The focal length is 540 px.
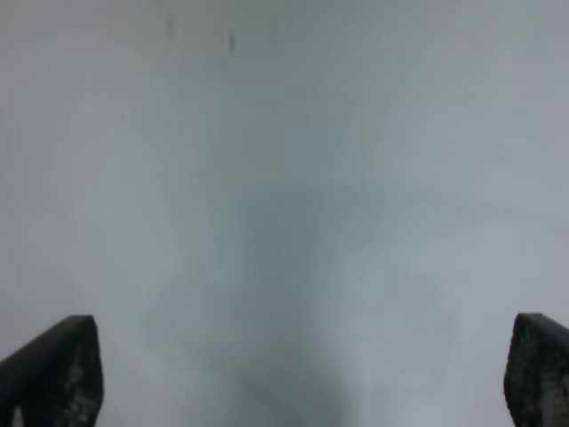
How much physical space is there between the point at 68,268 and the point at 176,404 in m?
0.106

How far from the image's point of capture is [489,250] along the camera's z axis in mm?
291

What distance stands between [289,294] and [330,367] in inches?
2.13

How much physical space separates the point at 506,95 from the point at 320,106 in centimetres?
8.9

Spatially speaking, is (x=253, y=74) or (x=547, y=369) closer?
(x=547, y=369)

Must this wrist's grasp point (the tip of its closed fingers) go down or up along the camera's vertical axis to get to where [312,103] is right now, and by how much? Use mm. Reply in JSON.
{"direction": "up", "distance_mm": 84}

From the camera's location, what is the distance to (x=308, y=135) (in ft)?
0.892

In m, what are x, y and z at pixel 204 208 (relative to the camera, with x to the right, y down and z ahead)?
(-0.044, -0.003, 0.287)

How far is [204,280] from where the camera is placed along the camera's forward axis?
0.992 ft

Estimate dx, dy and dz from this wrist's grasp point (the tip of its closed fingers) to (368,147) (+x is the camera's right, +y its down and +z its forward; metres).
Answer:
(0.039, -0.064, 0.153)

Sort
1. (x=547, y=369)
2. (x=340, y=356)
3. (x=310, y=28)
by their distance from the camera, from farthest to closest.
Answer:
(x=340, y=356), (x=310, y=28), (x=547, y=369)

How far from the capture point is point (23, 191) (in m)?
0.287

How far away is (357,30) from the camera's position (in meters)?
0.254

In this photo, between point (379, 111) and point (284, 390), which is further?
point (284, 390)

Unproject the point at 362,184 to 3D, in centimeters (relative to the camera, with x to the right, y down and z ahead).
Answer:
(3.9, -1.5, 28.0)

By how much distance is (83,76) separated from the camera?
0.869ft

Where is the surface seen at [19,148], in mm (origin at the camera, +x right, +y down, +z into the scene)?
(-136, -34, 279)

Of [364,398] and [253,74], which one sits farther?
[364,398]

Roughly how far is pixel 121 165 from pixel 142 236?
1.59 inches

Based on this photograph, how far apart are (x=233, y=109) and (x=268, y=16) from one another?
47 millimetres

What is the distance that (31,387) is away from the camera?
0.317 feet

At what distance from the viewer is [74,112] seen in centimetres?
27.1

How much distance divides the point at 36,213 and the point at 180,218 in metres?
0.076

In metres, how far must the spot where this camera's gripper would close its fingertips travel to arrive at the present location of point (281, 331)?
0.196

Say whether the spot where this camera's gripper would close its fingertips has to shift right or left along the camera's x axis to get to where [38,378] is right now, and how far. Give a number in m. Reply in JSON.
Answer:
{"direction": "left", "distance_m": 0.047}

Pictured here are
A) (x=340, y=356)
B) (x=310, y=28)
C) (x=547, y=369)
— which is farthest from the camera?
(x=340, y=356)

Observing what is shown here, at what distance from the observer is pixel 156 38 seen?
258mm
